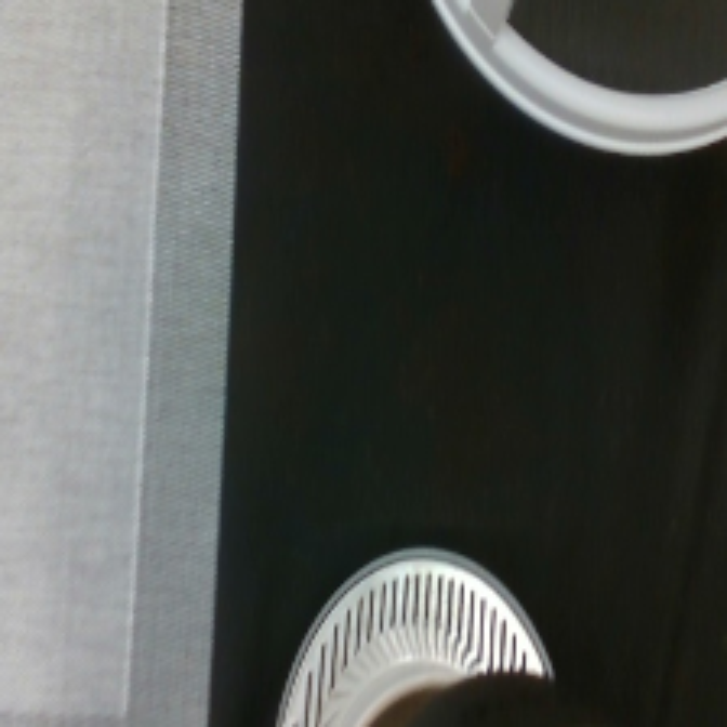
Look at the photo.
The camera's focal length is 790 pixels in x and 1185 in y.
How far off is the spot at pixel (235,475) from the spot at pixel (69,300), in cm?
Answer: 10.8 centimetres
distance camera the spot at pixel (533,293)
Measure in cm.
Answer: 44.8 centimetres
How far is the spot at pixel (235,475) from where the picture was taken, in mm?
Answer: 428 millimetres
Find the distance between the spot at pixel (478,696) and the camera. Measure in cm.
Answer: 22.3 centimetres
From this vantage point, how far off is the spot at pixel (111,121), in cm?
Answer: 43.9 centimetres
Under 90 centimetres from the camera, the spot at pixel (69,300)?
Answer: Yep
